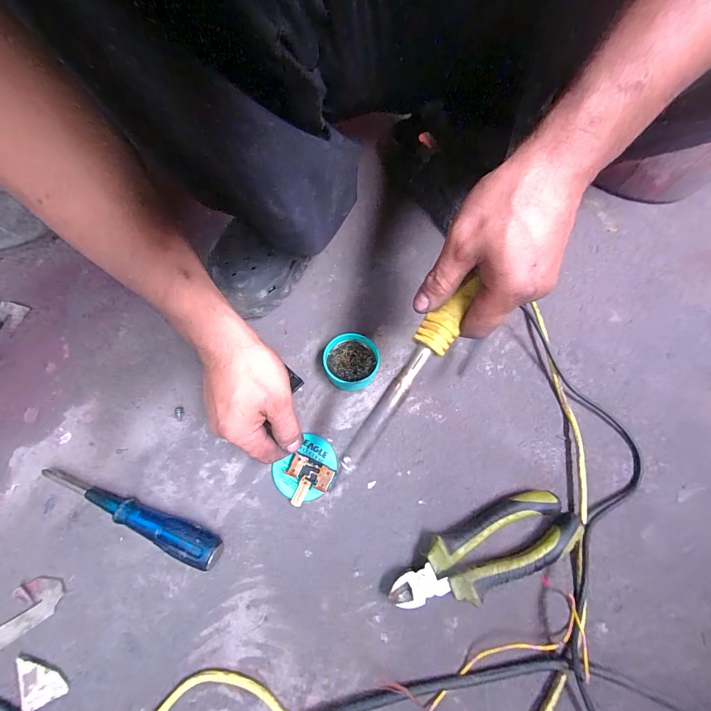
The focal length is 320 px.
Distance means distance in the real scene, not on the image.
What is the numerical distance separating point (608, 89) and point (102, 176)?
30.6 centimetres

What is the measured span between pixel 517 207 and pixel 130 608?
1.420 ft

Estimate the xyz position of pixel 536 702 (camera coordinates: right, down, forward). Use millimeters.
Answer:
(144, 275, 250)

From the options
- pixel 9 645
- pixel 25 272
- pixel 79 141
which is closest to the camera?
pixel 79 141

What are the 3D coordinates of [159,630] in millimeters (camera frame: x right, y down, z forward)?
(-167, 235, 269)

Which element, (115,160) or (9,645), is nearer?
(115,160)

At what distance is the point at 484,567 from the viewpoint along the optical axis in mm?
275

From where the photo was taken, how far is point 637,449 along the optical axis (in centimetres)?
33.6

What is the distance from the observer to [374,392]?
1.179 feet

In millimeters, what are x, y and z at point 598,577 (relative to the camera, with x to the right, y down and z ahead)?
(222, 202, 288)

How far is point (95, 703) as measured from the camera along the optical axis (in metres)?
0.249

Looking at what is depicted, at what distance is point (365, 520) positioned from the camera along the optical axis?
30.8 centimetres

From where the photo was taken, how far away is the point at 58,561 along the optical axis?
288mm

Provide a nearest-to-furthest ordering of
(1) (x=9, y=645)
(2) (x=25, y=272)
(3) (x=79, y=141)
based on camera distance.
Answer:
(3) (x=79, y=141), (1) (x=9, y=645), (2) (x=25, y=272)

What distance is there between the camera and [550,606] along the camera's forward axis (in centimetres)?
27.7

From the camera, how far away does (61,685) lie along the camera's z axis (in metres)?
0.255

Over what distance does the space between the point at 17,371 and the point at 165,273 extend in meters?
0.299

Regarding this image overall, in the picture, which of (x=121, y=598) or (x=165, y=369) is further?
(x=165, y=369)

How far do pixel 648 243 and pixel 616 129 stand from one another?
39.7 centimetres

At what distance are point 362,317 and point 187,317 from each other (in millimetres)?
212

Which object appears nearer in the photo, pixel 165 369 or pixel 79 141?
pixel 79 141

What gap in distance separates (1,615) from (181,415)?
0.206 m

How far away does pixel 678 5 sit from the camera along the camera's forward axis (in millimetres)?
142
